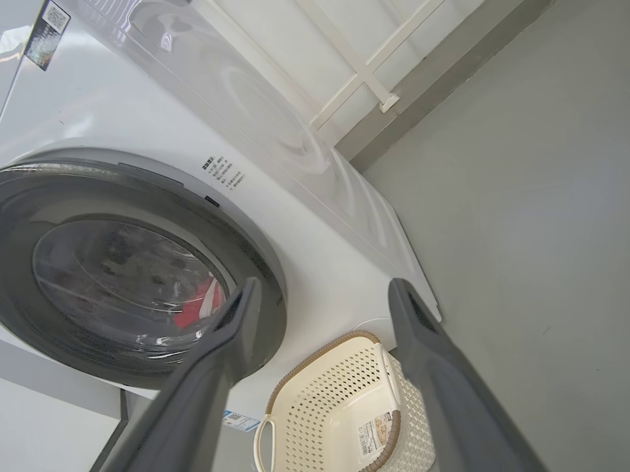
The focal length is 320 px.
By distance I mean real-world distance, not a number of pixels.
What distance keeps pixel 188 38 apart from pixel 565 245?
69.8 centimetres

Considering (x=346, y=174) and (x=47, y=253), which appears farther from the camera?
(x=346, y=174)

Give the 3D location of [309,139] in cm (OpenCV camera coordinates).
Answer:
(-1.3, -20.8, 70.8)

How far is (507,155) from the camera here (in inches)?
30.03

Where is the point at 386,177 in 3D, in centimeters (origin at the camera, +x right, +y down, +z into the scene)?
(24.6, -20.3, 114.0)

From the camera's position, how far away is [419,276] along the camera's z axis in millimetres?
665

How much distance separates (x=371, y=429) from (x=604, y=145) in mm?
688

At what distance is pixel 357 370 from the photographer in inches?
24.55

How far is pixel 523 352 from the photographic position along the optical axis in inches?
18.90

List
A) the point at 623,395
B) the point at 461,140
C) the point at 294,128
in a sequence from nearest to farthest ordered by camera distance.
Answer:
the point at 623,395 → the point at 294,128 → the point at 461,140

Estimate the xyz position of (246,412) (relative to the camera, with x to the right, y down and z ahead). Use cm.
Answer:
(-17.0, 43.4, 75.6)

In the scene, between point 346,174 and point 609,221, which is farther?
point 346,174

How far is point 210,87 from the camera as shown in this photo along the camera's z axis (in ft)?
1.514

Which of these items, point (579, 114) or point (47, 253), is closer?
point (47, 253)

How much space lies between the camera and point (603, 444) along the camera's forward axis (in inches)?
13.65

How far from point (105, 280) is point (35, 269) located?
0.420ft

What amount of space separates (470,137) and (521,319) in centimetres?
58.1

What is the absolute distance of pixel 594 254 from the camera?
1.607ft

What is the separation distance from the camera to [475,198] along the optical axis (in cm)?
75.9

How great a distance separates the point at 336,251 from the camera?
1.601ft

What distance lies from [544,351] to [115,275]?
73.9 cm

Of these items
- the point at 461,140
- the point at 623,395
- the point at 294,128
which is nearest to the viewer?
the point at 623,395

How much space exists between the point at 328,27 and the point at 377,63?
21.4cm
